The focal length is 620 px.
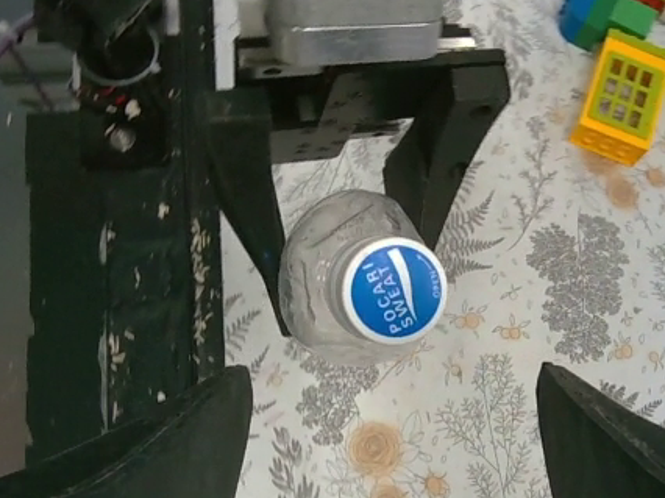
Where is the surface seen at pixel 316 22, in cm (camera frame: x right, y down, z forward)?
(-0.3, -5.1, 14.5)

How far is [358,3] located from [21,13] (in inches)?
20.73

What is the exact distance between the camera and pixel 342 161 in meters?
0.531

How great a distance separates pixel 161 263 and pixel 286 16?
1.275ft

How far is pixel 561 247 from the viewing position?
1.666 feet

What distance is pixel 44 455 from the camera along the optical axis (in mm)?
455

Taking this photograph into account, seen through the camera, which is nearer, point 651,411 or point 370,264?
point 370,264

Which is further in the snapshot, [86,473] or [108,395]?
[108,395]

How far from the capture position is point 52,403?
0.467m

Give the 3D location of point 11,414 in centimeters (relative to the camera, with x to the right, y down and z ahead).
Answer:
(-23.3, 12.2, 46.4)

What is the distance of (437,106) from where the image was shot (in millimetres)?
221

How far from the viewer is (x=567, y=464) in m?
0.115

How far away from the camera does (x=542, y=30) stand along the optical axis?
0.578 meters

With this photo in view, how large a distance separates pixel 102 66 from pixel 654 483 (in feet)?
1.719

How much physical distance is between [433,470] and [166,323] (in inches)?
9.28

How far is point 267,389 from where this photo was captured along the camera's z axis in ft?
1.538

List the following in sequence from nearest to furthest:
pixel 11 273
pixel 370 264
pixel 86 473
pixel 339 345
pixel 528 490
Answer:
pixel 86 473 < pixel 370 264 < pixel 339 345 < pixel 528 490 < pixel 11 273

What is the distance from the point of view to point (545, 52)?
0.570 m

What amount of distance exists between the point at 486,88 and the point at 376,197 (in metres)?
0.054

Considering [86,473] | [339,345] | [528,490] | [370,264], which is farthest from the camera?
[528,490]

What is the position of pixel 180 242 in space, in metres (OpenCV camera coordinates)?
(-0.122, -0.004, 0.513)

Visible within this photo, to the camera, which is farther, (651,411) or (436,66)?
(651,411)

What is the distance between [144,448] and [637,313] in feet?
1.606
